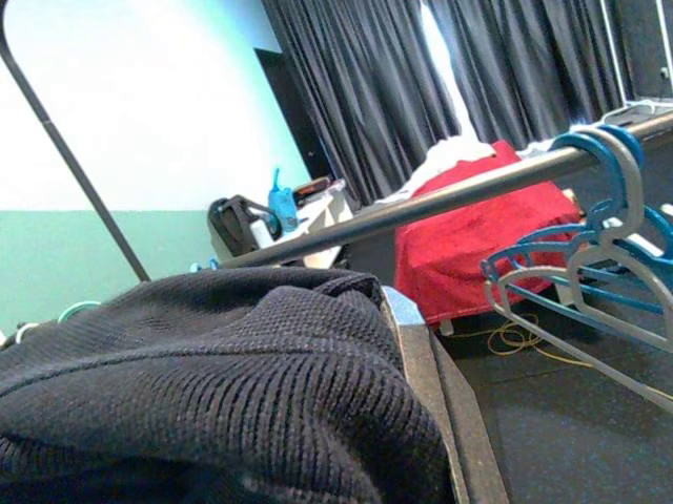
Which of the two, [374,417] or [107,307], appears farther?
[107,307]

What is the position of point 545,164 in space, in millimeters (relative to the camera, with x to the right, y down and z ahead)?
(111, -45, 227)

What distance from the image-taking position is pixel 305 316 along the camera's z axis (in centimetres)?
6.9

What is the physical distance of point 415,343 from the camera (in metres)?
0.08

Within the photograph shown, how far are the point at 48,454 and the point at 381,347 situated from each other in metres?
0.06

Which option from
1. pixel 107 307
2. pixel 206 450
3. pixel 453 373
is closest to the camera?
pixel 206 450

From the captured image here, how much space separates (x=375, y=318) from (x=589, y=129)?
19.0 centimetres

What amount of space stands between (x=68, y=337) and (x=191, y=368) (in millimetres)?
55

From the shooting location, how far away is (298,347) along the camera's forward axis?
0.210ft

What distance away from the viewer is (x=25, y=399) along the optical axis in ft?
0.23

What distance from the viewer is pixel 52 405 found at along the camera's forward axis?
0.07 meters

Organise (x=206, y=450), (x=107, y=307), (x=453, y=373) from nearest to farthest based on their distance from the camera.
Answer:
(x=206, y=450) < (x=453, y=373) < (x=107, y=307)

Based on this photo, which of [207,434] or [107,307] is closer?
[207,434]

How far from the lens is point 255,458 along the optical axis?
5.5 cm

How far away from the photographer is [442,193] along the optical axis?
0.25m

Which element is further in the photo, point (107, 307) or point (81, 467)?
point (107, 307)

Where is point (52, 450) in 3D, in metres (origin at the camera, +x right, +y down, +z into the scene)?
(-0.046, 0.033, 0.067)

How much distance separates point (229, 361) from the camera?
0.06 metres

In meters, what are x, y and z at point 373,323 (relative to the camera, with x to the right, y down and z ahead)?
(0.006, 0.013, 0.070)

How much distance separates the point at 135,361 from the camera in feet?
0.22

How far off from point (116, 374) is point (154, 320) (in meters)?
0.03
